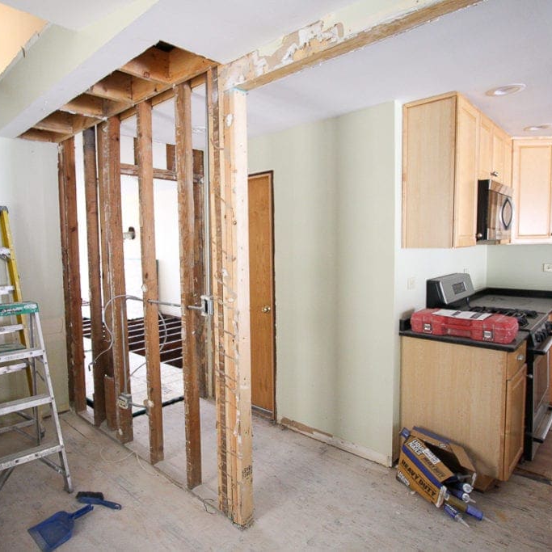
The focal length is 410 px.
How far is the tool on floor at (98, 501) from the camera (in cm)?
227.9
